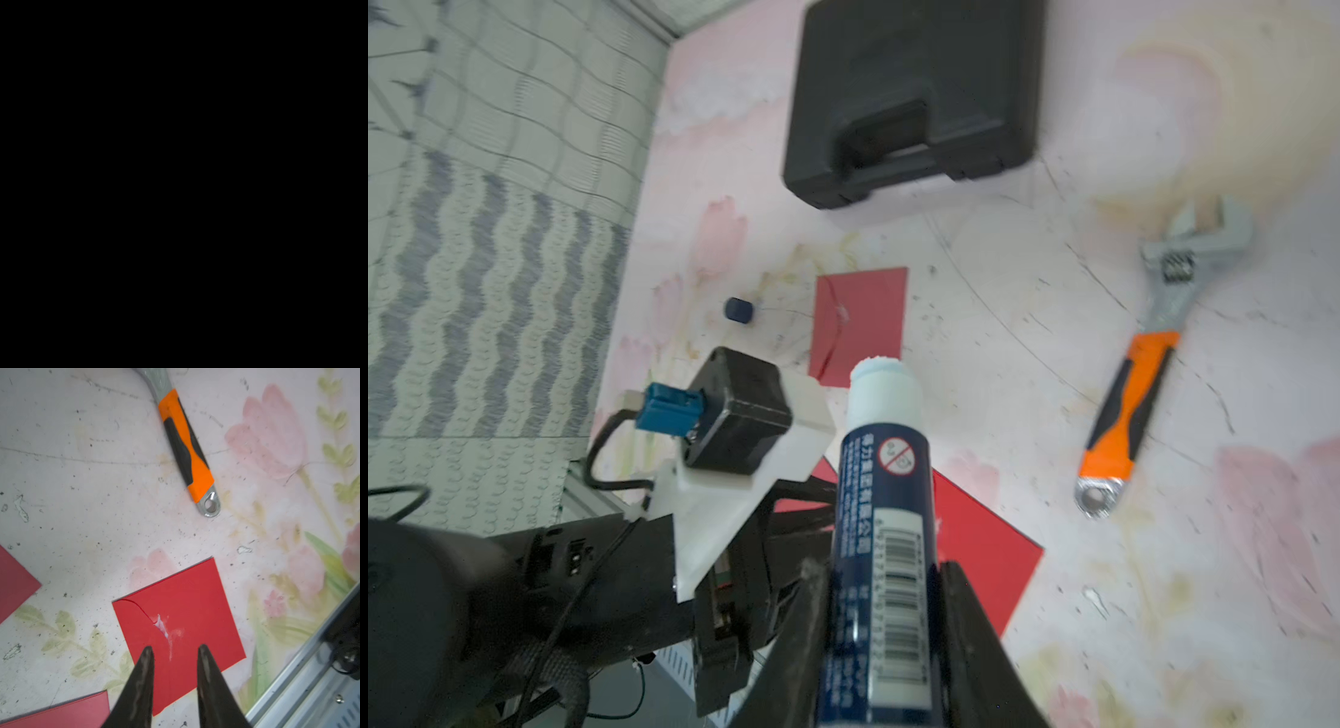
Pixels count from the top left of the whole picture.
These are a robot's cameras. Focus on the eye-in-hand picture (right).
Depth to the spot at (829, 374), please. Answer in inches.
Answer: Somewhere near 16.4 inches.
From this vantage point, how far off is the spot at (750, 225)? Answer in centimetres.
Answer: Estimated at 52.5 centimetres.
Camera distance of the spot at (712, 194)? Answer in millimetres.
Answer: I'd estimate 583 millimetres.
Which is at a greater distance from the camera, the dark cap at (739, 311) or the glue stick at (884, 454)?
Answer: Probably the dark cap.
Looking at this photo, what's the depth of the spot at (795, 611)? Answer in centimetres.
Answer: I'd estimate 7.6 centimetres.
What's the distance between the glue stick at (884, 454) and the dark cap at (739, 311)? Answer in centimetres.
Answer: The distance is about 42.0 centimetres.
